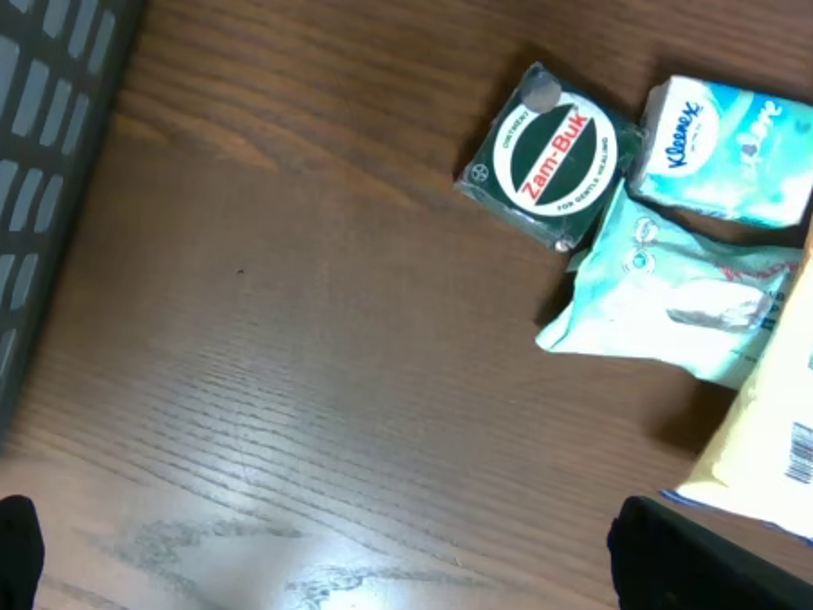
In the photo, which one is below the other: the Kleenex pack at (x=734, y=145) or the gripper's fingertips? the gripper's fingertips
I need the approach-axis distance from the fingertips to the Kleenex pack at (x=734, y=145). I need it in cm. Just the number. 19.7
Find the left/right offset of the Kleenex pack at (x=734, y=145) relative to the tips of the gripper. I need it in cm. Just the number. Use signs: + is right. +18.4
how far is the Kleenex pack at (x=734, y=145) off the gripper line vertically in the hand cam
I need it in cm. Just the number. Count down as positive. -3.1
